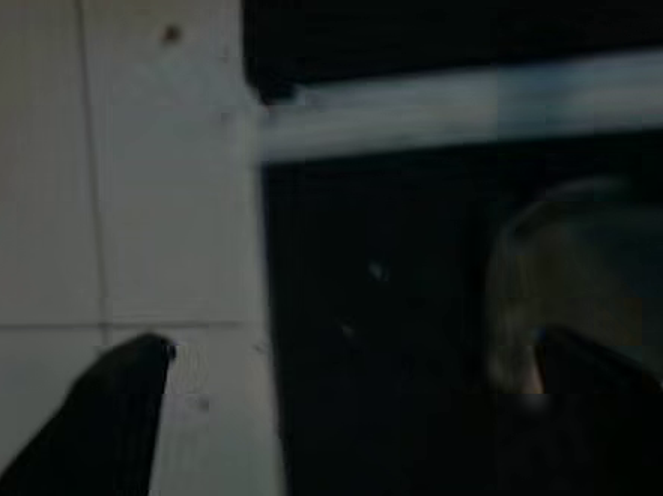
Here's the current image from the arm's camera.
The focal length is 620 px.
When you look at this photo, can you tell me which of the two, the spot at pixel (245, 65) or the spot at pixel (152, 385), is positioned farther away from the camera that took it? the spot at pixel (245, 65)
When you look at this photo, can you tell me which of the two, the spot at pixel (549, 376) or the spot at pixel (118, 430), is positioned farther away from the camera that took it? the spot at pixel (549, 376)
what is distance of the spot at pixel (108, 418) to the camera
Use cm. 8.0 centimeters
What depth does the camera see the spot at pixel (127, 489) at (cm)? 8.3 centimeters
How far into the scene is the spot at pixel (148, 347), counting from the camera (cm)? 9.7 centimeters
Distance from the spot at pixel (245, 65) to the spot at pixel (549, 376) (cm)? 52.2 centimeters
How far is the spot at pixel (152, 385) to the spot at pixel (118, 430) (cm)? 1.4 centimeters
